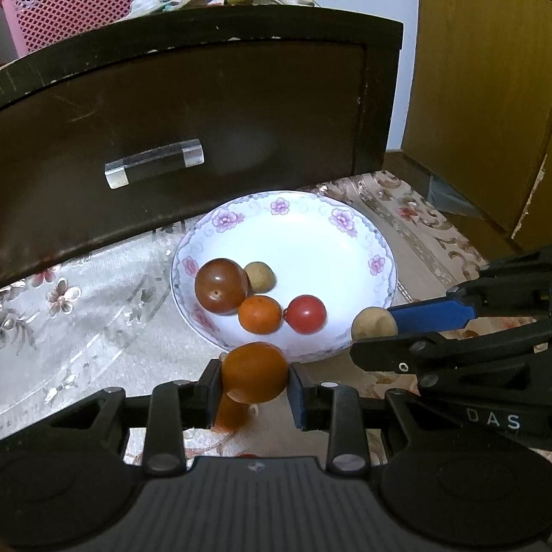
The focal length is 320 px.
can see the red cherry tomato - Yes.
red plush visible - No.
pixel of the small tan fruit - <259, 276>
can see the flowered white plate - Yes.
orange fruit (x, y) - <254, 371>
